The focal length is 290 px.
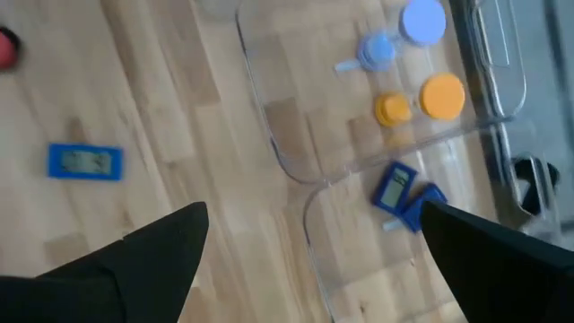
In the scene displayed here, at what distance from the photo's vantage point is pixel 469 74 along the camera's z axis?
382 mm

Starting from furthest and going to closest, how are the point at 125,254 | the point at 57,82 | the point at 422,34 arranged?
the point at 57,82, the point at 422,34, the point at 125,254

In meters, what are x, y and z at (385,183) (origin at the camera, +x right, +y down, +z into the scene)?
(0.114, 0.028, 0.359)

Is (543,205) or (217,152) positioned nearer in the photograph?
(217,152)

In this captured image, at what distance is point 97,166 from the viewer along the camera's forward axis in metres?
0.29

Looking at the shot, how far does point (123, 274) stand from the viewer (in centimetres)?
6.0

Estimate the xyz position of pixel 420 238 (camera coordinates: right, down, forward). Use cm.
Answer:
(17.1, 10.3, 38.7)

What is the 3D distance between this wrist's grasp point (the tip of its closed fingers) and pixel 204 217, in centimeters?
4.2

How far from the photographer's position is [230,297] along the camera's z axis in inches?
13.50

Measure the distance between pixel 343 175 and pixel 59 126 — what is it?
1.036 feet

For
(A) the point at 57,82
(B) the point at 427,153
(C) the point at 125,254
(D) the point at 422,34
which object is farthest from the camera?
(B) the point at 427,153

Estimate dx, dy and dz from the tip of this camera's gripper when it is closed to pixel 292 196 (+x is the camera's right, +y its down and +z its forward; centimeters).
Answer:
(-1.0, 2.4, 24.1)

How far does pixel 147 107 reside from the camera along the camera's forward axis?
1.023 feet

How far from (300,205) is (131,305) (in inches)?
11.56

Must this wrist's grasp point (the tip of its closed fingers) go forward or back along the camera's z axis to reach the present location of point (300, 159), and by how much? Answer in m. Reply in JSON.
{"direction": "forward", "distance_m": 0.240}

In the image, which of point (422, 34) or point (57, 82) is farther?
point (57, 82)

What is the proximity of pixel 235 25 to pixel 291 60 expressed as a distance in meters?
0.07

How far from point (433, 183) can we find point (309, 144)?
0.550ft

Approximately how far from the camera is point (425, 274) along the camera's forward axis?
0.39 m

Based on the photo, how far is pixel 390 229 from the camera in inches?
14.86

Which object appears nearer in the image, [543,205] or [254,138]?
[254,138]

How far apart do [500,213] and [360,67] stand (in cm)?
28.7

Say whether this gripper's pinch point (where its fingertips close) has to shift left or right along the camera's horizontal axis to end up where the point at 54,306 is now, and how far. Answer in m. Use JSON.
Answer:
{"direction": "left", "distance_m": 0.048}

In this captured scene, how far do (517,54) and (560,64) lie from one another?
0.08m

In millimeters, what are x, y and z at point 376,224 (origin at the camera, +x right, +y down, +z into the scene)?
(107, 82, 373)

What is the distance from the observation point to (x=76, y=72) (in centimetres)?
29.6

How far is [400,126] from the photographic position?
0.37 m
